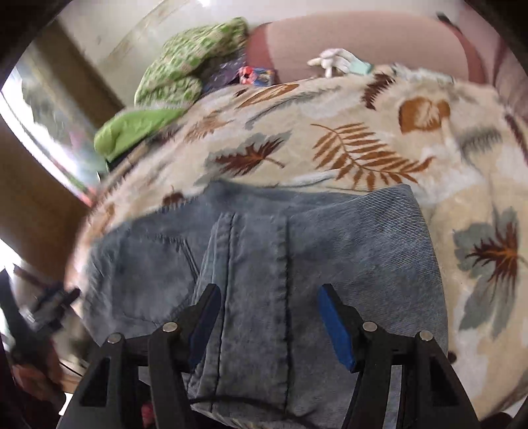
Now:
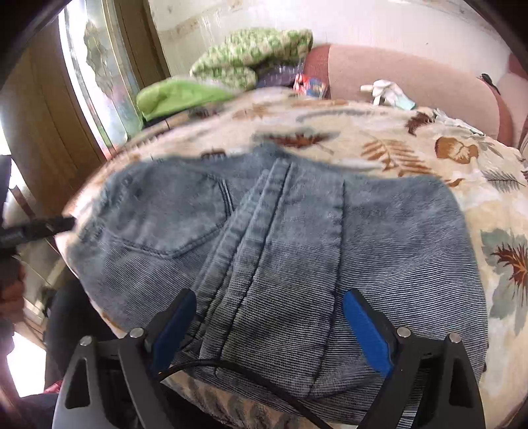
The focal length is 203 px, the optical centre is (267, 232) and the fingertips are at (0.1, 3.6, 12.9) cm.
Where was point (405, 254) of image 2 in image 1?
[355, 289]
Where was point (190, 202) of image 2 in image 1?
[163, 270]
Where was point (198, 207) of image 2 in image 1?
[171, 274]
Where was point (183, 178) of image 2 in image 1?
[151, 248]
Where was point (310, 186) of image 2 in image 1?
[254, 239]
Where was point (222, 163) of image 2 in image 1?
[180, 214]
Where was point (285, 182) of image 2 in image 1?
[230, 242]
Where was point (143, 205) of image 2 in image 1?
[129, 280]
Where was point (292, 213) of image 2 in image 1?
[242, 273]
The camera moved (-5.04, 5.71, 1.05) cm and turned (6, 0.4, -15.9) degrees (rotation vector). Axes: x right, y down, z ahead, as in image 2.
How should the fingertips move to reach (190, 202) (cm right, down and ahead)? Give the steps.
Match in image 1: (163, 270)
Lens distortion: noticeable, but triangulation still works here
Without the rotation = (163, 270) rotated by (-6, -0.4, 15.9) degrees = (150, 261)
Disparity in y = 261 - 202 = 59 px
Pixels from centre = 261 - 232 = 29 px
Depth = (focal length × move down - pixels from centre × move ahead) / disparity = (203 × 5.71 - 29 × 1.05) / 59 = (1159.13 - 30.45) / 59 = 1128.68 / 59 = 19.1 cm
Right of the camera ≈ -7.8 cm
Down from the camera ≈ -3.1 cm
From the fingertips = (right, down, depth) - fingertips = (-7.8, -3.1, 19.1) - (0.1, 3.6, 12.9) = (-7.9, -6.7, 6.2) cm
Is that point where the fingertips would close? no
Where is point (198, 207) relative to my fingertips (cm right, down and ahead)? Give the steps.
Match in image 1: (171, 274)
Lens distortion: small
Without the rotation = (171, 274) rotated by (-6, -0.4, 15.9) degrees = (156, 267)
Disparity in y = 267 - 207 = 60 px
Pixels from centre = 267 - 232 = 35 px
Depth = (focal length × move down - pixels from centre × move ahead) / disparity = (203 × 5.71 - 35 × 1.05) / 60 = (1159.13 - 36.75) / 60 = 1122.38 / 60 = 18.7 cm
Right of the camera ≈ -6.7 cm
Down from the camera ≈ -2.4 cm
From the fingertips = (right, down, depth) - fingertips = (-6.7, -2.4, 18.7) - (0.1, 3.6, 12.9) = (-6.8, -6.0, 5.8) cm
Is that point where the fingertips would close? no
